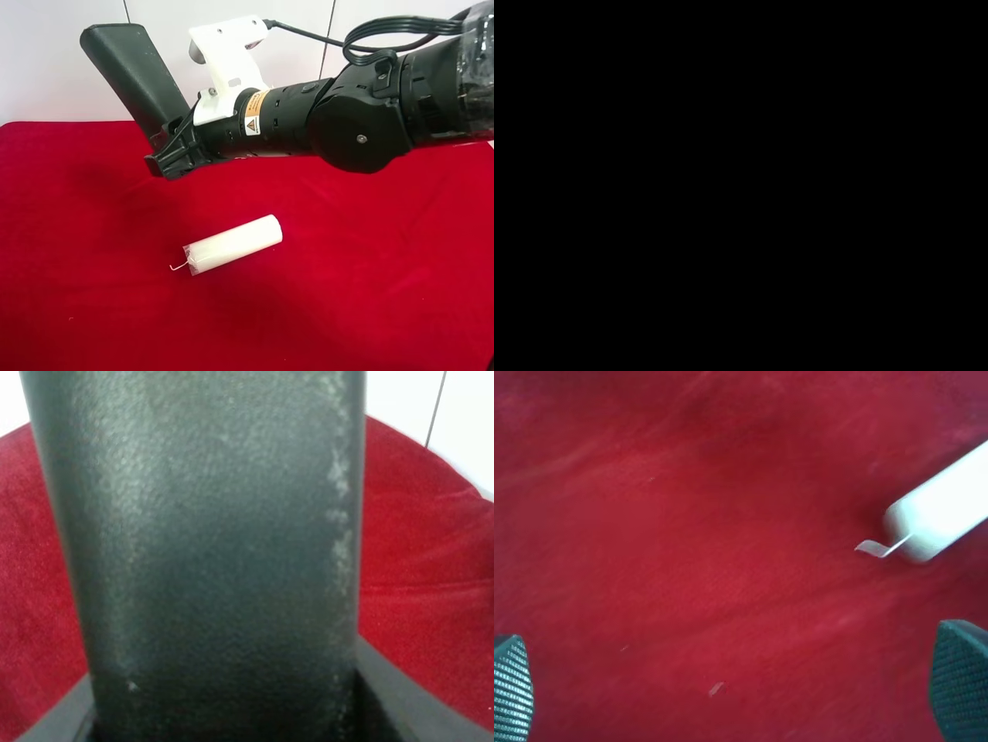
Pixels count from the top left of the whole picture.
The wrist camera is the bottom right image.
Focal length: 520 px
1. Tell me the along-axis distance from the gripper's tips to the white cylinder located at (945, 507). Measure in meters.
0.277 m
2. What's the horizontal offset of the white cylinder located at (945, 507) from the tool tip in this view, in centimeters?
17.4 cm to the right
